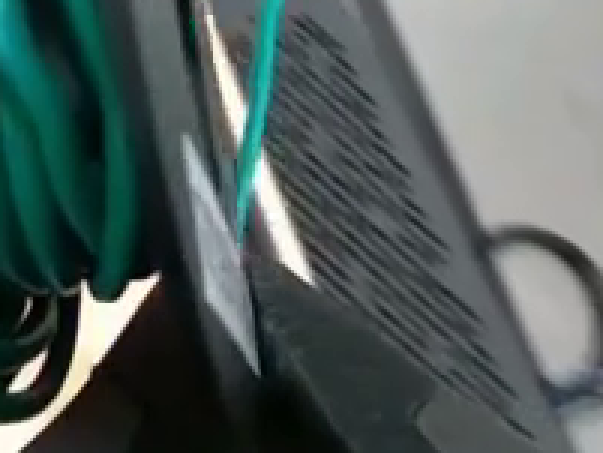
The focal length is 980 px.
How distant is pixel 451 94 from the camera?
1601 mm

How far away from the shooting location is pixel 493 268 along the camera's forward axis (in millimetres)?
1536

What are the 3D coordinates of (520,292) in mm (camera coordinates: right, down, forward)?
(321, 95, 1555)

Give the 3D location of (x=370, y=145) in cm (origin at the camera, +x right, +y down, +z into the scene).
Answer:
(4.3, -5.5, 66.2)

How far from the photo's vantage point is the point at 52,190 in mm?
84

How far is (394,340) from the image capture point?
626 mm

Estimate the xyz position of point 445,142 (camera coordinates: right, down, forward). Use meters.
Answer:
(0.216, -0.135, 1.564)

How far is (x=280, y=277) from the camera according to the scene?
101 mm

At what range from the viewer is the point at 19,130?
8.2cm

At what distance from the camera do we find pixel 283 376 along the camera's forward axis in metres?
0.082

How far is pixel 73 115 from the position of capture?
0.083 metres

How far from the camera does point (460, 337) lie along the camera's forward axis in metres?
0.659

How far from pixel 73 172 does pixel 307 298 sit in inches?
1.01

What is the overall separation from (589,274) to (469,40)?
42.5 cm
